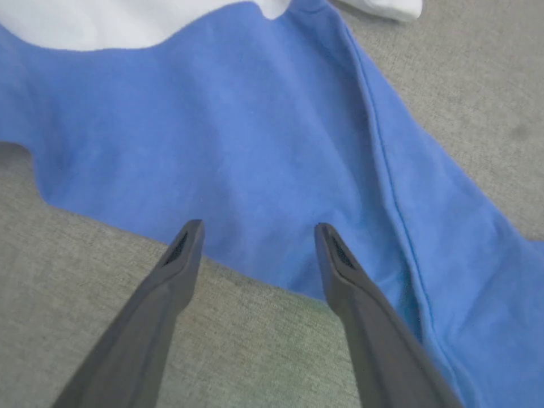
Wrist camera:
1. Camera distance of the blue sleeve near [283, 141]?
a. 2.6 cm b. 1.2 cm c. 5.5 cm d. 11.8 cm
d
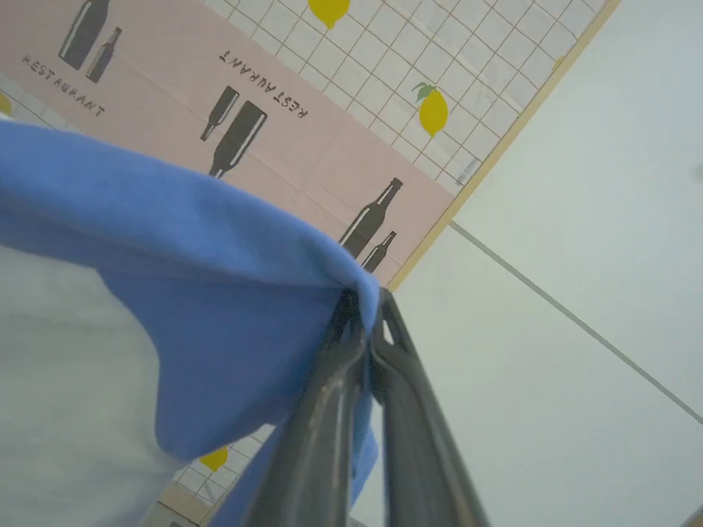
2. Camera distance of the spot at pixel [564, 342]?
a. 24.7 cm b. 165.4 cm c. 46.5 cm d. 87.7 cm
d
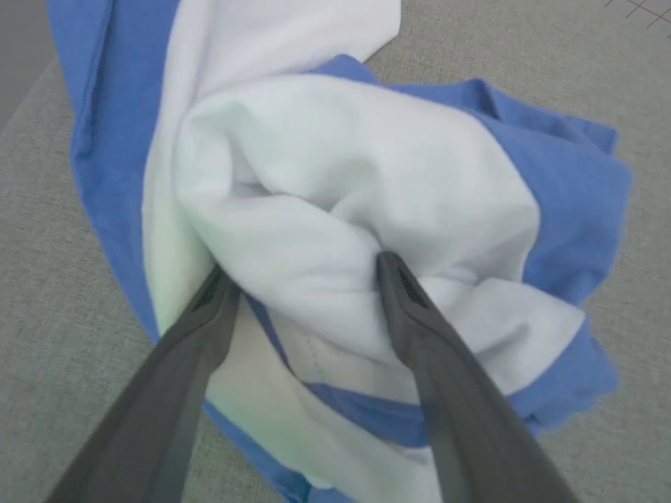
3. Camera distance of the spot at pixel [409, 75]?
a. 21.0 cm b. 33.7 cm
a
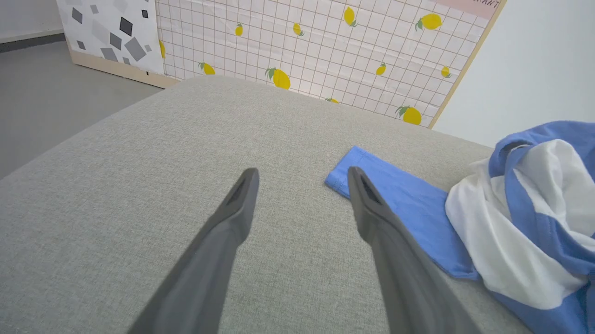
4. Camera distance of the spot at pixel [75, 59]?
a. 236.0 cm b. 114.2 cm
b
